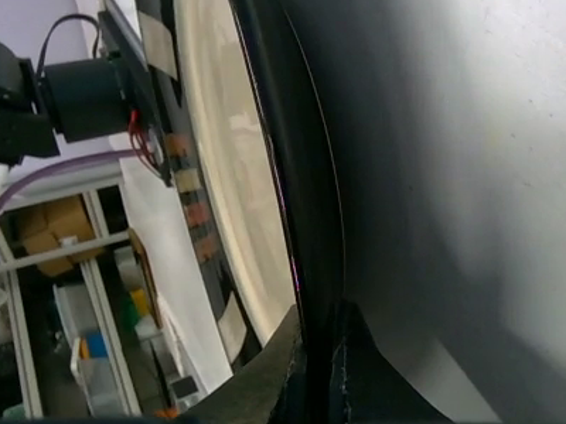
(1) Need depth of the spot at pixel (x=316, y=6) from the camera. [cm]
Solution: 15.5 cm
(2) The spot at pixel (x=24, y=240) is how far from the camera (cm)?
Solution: 271.7 cm
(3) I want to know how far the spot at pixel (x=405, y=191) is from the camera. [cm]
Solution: 13.7 cm
